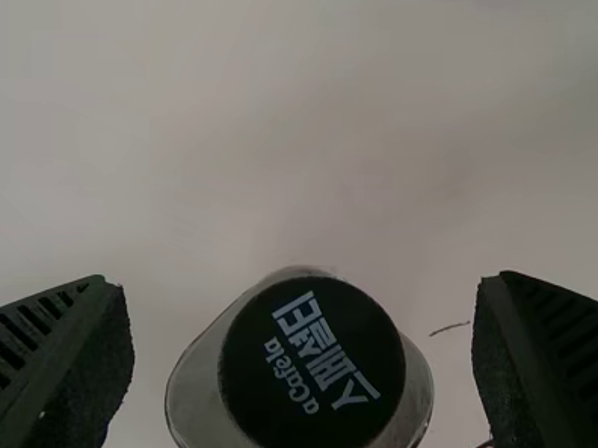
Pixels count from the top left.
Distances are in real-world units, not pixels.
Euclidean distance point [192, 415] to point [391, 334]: 5.8 cm
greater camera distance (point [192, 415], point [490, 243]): point [490, 243]
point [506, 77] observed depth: 35.2 cm
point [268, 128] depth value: 33.1 cm
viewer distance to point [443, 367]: 28.4 cm
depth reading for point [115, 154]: 32.2 cm
